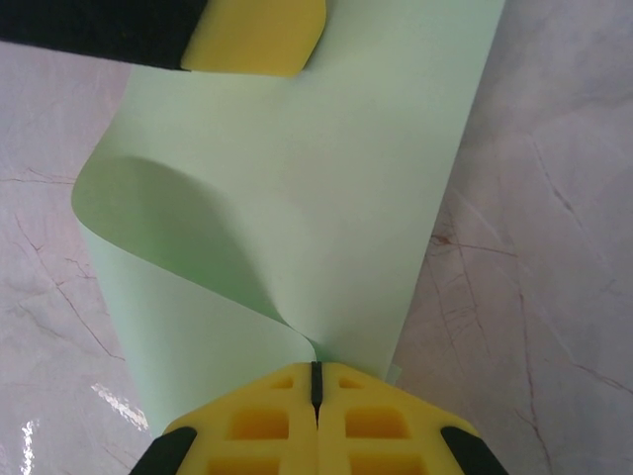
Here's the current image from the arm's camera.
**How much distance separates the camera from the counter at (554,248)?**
7.6 cm

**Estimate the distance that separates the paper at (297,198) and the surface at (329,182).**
0.9 cm

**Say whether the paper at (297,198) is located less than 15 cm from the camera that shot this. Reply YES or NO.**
YES

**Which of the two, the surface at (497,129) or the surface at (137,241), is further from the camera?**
The surface at (137,241)

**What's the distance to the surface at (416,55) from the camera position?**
8.0 cm

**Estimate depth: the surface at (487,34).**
7.6 cm

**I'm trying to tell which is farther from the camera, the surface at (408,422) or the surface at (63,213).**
The surface at (63,213)

